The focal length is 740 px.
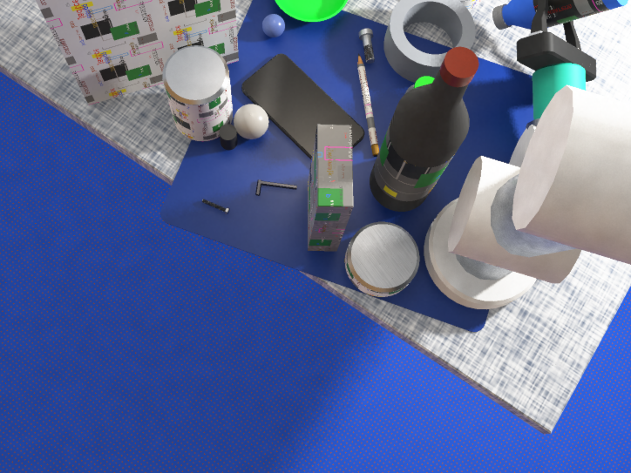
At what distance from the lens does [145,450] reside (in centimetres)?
161.1

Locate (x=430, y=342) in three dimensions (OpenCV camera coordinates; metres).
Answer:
(0.136, 0.125, 0.871)

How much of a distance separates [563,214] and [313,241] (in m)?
0.41

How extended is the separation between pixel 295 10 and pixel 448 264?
0.39 m

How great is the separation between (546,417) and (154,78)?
62.0 cm

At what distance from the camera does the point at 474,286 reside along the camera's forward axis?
0.86m

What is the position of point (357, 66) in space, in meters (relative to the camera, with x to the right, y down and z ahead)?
(0.055, -0.220, 0.956)

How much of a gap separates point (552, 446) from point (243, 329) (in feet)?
2.45

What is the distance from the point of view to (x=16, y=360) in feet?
5.40

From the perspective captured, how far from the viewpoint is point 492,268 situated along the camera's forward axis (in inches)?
31.85

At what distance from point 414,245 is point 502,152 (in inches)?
7.39

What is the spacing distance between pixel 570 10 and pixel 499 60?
12.5 centimetres

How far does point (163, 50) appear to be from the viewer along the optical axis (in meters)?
0.87

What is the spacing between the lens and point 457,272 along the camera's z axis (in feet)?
2.82

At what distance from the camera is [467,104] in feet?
3.14

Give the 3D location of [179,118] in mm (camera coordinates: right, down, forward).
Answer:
(-158, -138, 865)

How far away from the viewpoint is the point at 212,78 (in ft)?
2.70

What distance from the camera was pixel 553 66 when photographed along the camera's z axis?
2.850ft
